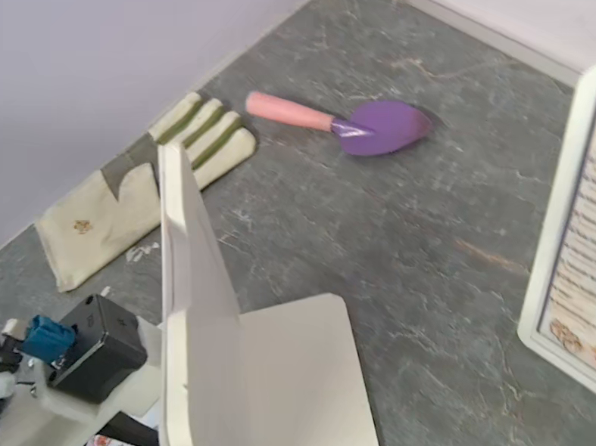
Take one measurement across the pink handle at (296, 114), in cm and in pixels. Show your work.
Actual span ~ 9.8 cm
Edges: (246, 101), (331, 123)
Apparent span = sqrt((331 - 246)**2 + (123 - 101)**2) = 88 px
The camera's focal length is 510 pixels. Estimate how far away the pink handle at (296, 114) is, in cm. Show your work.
Depth = focal length * actual span / apparent span = 510 * 9.8 / 88 = 56.8 cm
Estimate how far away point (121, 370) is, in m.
0.214
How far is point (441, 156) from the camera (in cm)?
50.5
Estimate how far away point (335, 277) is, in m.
0.464
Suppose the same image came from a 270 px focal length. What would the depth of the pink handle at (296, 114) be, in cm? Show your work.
Depth = focal length * actual span / apparent span = 270 * 9.8 / 88 = 30.1 cm
